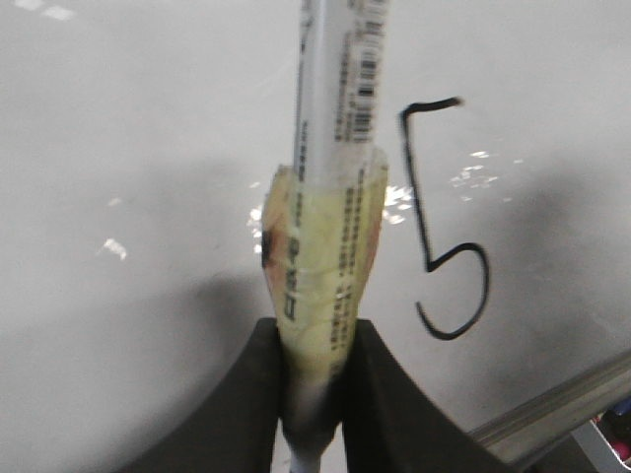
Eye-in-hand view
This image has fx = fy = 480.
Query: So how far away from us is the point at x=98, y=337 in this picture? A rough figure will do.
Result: Approximately 13 cm.
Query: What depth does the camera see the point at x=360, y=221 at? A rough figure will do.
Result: Maybe 9 cm.
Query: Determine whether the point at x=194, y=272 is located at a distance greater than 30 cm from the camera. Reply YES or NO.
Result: NO
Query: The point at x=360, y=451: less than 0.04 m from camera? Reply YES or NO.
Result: NO
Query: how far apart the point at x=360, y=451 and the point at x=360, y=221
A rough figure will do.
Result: I'd say 4 cm.
